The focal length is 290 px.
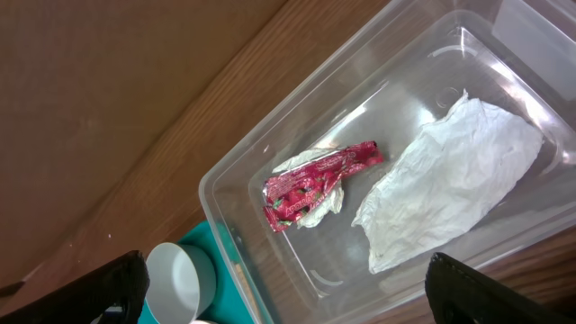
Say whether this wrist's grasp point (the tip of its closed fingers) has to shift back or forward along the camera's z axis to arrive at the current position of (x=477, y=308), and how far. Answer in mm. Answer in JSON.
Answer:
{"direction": "back", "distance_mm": 24}

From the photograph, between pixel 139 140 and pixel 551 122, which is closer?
pixel 551 122

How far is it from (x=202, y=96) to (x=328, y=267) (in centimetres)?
32.0

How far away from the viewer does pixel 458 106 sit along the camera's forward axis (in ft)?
0.899

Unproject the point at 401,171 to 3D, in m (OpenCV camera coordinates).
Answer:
(0.118, 0.011, 0.296)

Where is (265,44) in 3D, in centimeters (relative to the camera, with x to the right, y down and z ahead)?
(-2.7, -16.4, 41.1)

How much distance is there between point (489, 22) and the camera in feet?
0.874

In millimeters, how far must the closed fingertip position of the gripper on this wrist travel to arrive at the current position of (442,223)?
218

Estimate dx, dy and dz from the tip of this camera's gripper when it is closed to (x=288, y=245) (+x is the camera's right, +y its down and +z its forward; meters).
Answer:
(0.004, 0.072, 0.273)

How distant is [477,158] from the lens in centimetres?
25.9

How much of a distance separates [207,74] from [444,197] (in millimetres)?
360

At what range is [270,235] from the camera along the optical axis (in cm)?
38.2

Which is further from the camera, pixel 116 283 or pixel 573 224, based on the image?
pixel 573 224

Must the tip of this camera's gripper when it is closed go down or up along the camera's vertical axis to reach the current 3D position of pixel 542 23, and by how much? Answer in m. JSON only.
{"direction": "up", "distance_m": 0.127}

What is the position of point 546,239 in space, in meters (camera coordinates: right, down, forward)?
(0.221, 0.067, 0.245)

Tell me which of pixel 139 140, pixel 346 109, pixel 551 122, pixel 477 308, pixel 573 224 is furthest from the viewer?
pixel 139 140

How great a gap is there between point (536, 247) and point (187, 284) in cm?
44.0

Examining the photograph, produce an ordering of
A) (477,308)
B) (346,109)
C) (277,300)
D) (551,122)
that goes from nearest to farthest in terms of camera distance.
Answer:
(477,308), (551,122), (346,109), (277,300)

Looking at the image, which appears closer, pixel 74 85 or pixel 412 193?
pixel 412 193

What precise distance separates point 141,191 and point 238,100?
26.9 centimetres

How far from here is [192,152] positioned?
18.75 inches

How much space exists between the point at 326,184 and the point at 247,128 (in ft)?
0.539

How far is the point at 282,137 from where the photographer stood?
0.332 m

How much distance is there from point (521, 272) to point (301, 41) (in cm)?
33.8

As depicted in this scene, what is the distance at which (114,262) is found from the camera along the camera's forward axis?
0.081 m

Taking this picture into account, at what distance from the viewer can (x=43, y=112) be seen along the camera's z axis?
36.6 centimetres

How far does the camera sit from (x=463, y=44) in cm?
28.0
